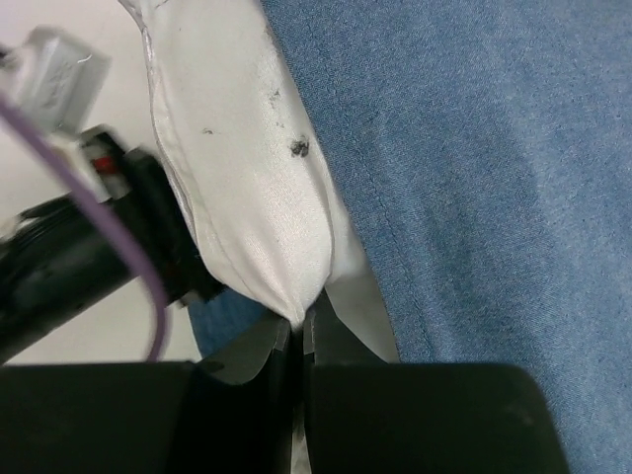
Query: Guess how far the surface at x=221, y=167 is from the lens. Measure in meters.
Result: Approximately 0.120 meters.
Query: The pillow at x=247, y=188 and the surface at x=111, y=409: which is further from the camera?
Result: The pillow at x=247, y=188 sits farther back.
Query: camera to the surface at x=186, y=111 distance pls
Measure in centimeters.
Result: 12.2 centimeters.
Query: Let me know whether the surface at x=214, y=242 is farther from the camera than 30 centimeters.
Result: no
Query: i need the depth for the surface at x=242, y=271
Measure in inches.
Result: 4.6 inches, roughly.
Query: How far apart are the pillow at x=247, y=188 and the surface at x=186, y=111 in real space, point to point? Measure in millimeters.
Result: Just about 31 millimeters.
